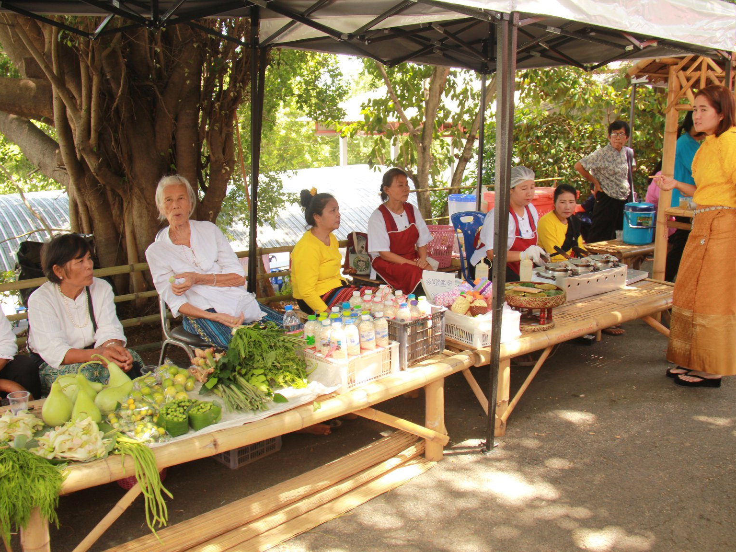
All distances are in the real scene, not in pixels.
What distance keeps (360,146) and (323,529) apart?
1168 inches

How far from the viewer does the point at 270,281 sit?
6063 millimetres

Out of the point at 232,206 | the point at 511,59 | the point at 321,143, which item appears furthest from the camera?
the point at 321,143

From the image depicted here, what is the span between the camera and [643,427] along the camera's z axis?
3.82 meters

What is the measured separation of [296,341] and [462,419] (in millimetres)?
1491

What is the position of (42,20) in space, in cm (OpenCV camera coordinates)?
(-187, -147, 352)

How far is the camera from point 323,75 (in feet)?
29.1

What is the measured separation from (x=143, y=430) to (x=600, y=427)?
109 inches

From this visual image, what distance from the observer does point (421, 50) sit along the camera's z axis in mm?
5055

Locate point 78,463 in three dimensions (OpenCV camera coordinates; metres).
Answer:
(-1.11, 0.72, 2.34)

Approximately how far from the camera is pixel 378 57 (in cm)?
516

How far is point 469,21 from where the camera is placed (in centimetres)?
488

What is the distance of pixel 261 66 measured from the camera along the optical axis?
4.54 metres

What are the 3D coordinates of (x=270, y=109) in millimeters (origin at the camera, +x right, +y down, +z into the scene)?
(-1266, -2159, 7867)

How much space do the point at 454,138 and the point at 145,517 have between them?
7503 mm

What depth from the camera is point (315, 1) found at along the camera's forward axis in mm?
3667

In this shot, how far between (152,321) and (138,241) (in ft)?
2.37

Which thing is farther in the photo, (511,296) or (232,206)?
(232,206)

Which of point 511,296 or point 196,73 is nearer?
point 511,296

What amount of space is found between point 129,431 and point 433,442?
5.47ft

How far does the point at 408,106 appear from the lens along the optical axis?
875 cm

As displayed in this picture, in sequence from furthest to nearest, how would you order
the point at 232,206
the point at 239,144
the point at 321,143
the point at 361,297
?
1. the point at 321,143
2. the point at 232,206
3. the point at 239,144
4. the point at 361,297

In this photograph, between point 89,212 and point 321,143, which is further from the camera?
point 321,143
